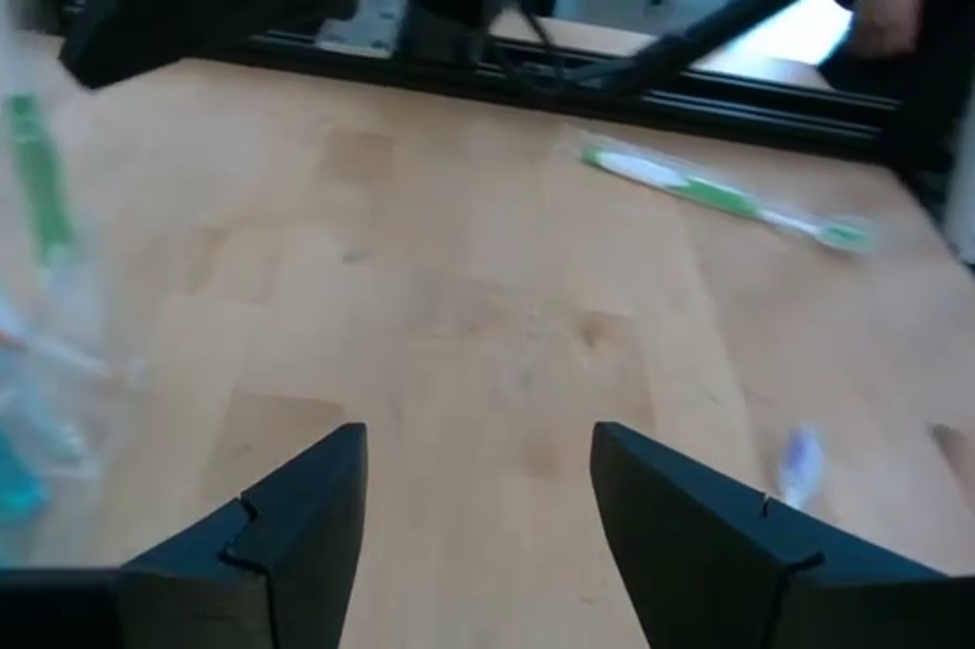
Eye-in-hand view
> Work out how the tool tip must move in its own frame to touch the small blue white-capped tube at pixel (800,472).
right: 16 cm, down: 9 cm and forward: 13 cm
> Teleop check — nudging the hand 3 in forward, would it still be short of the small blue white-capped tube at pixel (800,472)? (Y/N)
Y
